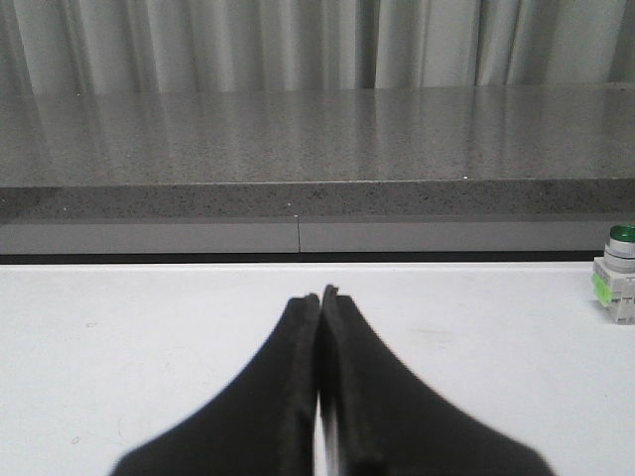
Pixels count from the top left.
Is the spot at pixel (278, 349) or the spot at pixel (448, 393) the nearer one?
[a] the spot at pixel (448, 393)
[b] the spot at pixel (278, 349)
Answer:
b
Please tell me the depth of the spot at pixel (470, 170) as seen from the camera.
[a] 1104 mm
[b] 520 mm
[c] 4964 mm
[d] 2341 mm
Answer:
b
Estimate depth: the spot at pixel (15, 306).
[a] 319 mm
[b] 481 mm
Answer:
b
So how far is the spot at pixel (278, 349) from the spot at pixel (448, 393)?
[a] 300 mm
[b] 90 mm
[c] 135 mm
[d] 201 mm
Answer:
a
